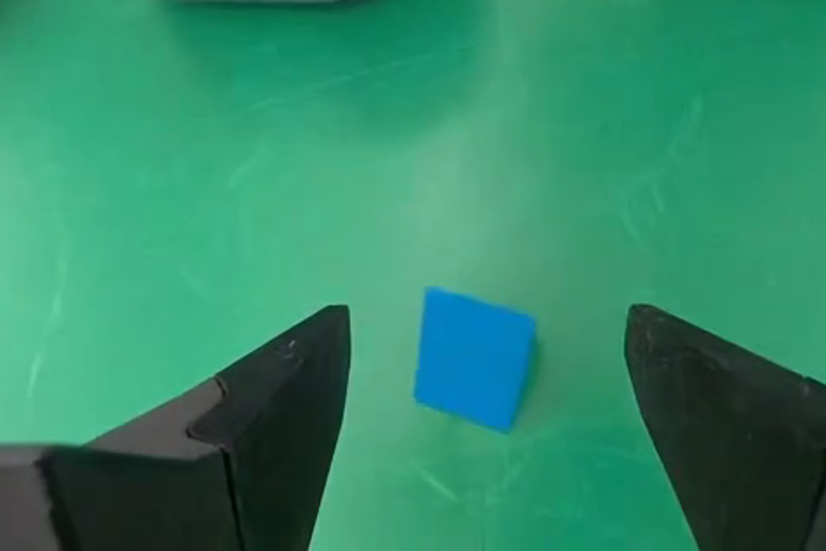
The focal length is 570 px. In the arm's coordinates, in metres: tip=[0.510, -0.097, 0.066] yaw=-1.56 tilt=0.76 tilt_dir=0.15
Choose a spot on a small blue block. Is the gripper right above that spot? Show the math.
Small blue block: pixel (473, 360)
Where the gripper would land: (495, 380)
Error right in the image: about -0.006 m
Error up in the image: about 0.006 m
Image right, in the arm's axes = (cos(yaw), sin(yaw)) = (cos(-1.56), sin(-1.56)) = (0.011, -1.000)
Image up, in the arm's axes = (-sin(yaw), cos(yaw)) = (1.000, 0.011)
Move = error right * image right + error up * image up = -0.006 * (0.011, -1.000) + 0.006 * (1.000, 0.011) = (0.006, 0.006) m
New position = tip + move = (0.510, -0.097) + (0.006, 0.006) = (0.516, -0.091) m
Distance to move = sqrt(0.006^2 + 0.006^2) = 0.008 m
Lined up (within 0.02 m)? 0.008 < 0.02, so yes
